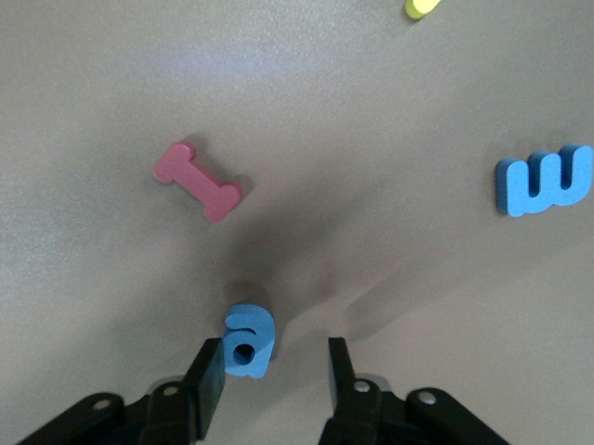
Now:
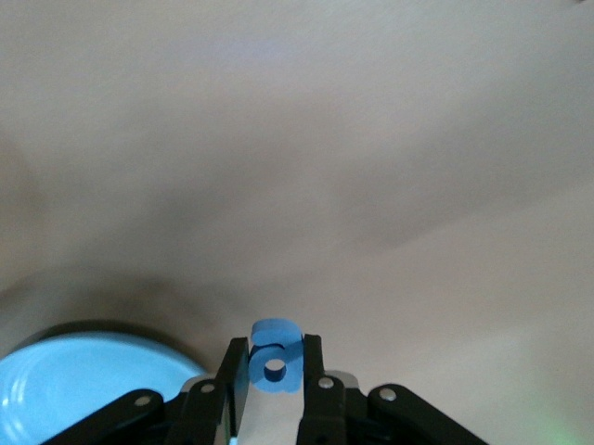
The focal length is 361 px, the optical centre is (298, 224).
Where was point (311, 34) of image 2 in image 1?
out of view
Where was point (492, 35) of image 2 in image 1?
[138, 260]
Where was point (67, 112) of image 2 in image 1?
out of view
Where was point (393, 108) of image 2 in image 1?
[54, 357]
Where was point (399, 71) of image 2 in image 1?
[39, 320]
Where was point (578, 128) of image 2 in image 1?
[311, 330]
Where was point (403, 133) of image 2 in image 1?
[82, 379]
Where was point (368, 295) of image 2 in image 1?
out of view
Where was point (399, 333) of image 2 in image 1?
out of view
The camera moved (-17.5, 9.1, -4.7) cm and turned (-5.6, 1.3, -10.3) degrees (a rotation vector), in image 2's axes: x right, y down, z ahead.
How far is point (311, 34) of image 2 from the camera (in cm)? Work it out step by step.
Match in image 1: out of view, so can't triangulate
Depth: about 19.0 cm
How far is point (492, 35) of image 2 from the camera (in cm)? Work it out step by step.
Match in image 1: (138, 260)
Lens distortion: small
Without the rotation = (138, 260) rotated by (5.6, -1.3, 10.3) degrees = (128, 195)
Parallax in x = 128 - 492 = -364 px
Pixels from centre = 128 - 298 = -170 px
Depth = (focal length * move right - pixels from centre * move ahead) / parallax = (361 * (-17.5) - (-170) * (-4.7)) / (-364) = (-6317.5 - 799) / (-364) = -7116.5 / (-364) = 19.6 cm
